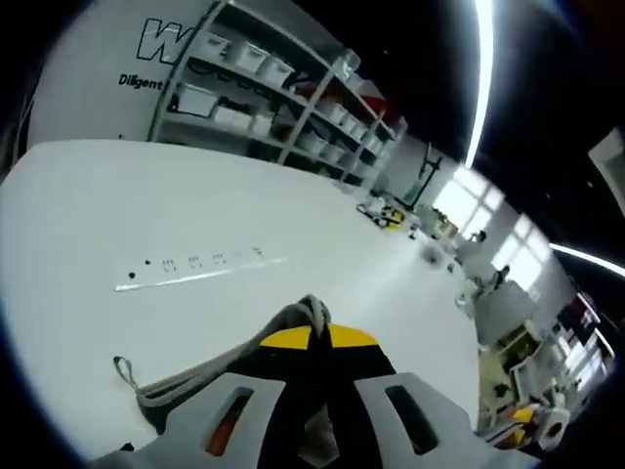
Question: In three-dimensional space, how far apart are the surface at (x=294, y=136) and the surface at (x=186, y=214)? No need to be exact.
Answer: They're about 217 centimeters apart.

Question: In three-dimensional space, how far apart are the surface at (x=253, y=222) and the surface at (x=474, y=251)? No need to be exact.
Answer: They're about 589 centimeters apart.

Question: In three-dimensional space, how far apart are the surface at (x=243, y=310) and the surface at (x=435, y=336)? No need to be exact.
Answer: They're about 44 centimeters apart.

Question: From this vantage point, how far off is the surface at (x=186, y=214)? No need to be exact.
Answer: 34 centimeters.

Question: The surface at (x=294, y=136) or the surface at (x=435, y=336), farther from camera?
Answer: The surface at (x=294, y=136) is deeper.

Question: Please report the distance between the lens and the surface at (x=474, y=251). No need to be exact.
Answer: Around 437 centimeters.

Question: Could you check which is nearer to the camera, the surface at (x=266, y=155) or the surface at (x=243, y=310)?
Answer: The surface at (x=243, y=310) is closer to the camera.

